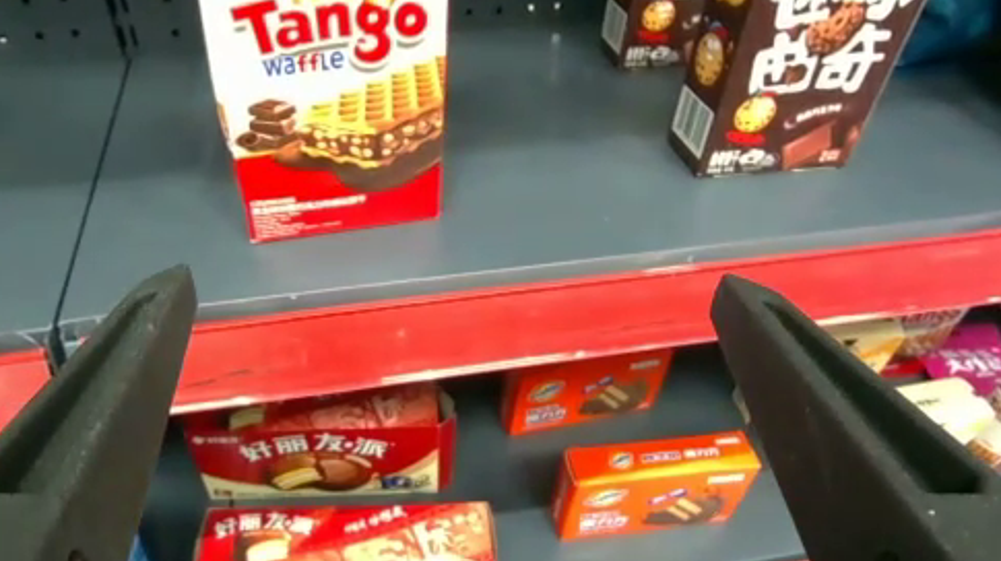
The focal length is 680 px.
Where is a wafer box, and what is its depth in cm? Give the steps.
Pixel: (339, 83)
Edges: (213, 91), (446, 91)
Apparent span = 446 - 213 = 233 px
Physical span ≈ 9.9 cm
Depth = focal length * physical span / apparent span = 680 * 9.9 / 233 = 28.9 cm
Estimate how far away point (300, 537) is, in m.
0.506
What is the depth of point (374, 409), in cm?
60.2
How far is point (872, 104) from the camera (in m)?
0.345
